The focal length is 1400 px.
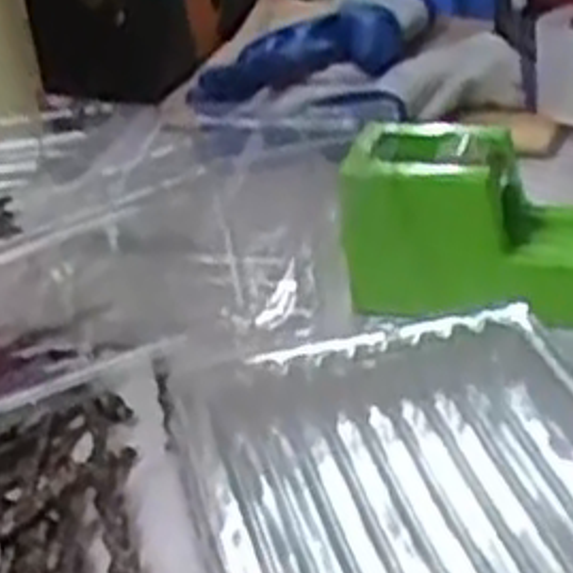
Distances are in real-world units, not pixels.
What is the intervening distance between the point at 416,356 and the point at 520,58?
0.326 m

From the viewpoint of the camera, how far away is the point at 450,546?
1.518 feet

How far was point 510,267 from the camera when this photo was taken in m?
0.614

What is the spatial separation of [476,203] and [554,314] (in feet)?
0.218

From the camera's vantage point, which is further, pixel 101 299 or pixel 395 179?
pixel 101 299

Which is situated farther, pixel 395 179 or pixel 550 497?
pixel 395 179

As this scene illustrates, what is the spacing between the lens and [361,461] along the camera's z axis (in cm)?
50.2

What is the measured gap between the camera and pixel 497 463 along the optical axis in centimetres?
49.4

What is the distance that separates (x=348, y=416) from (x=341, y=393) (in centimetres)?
1.1

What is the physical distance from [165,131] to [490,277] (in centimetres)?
26.9

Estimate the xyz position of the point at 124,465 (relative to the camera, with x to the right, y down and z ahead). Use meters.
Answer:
(-0.066, 0.072, 0.566)

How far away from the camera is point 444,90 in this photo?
792mm

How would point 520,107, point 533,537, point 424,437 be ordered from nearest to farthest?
point 533,537, point 424,437, point 520,107

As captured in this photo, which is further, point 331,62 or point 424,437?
point 331,62

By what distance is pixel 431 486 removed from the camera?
0.488 m

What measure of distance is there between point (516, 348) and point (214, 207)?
0.629 ft

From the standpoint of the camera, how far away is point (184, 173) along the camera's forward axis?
26.55 inches

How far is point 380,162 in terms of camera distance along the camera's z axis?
1.997 feet

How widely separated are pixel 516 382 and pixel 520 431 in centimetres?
3.2

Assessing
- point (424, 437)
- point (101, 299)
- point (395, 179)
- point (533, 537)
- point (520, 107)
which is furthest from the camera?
point (520, 107)

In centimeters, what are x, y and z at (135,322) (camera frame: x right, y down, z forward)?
(-7.2, 1.7, 67.0)

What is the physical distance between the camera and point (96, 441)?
573mm

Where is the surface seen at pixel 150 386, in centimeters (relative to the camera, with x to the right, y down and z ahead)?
(-5.8, 4.3, 59.8)
